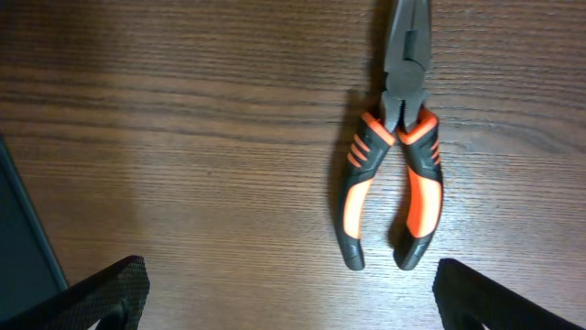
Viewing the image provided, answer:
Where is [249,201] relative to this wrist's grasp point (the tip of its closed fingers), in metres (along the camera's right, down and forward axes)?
(-0.023, -0.014, 0.075)

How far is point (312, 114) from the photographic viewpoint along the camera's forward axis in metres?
0.146

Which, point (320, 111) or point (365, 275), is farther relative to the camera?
point (365, 275)

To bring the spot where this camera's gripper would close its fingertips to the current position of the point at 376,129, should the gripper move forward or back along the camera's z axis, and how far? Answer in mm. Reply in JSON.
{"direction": "forward", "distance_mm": 36}

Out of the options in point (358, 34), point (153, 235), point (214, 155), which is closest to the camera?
point (358, 34)

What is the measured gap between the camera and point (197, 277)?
0.199 m

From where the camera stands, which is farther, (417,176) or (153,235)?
(153,235)

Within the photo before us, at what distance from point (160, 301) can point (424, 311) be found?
7.36 inches

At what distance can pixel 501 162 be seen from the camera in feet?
0.506

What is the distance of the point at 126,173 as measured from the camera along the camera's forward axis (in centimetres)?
16.5

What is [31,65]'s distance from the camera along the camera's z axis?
5.53 inches

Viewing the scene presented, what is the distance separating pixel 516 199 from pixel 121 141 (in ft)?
0.715

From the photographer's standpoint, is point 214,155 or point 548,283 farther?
point 548,283

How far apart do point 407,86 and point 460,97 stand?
34mm

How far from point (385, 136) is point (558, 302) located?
0.186 m

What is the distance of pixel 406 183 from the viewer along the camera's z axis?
16.2 centimetres

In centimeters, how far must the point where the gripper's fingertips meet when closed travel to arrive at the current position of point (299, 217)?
8.0

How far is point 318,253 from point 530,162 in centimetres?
12.6

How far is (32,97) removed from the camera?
0.485 ft

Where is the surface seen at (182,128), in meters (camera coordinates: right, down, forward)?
(-0.055, -0.018, 0.152)

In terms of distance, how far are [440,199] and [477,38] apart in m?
0.075

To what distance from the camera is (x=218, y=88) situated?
5.60 inches

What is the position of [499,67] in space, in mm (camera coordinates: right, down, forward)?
(95, -44, 133)

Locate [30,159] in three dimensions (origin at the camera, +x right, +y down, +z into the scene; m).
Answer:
(-0.144, -0.003, 0.163)

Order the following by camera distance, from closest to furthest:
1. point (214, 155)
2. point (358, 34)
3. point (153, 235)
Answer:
1. point (358, 34)
2. point (214, 155)
3. point (153, 235)

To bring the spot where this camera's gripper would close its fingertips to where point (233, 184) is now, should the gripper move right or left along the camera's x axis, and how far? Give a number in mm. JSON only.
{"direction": "left", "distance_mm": 31}

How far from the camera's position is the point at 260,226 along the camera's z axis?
7.01 inches
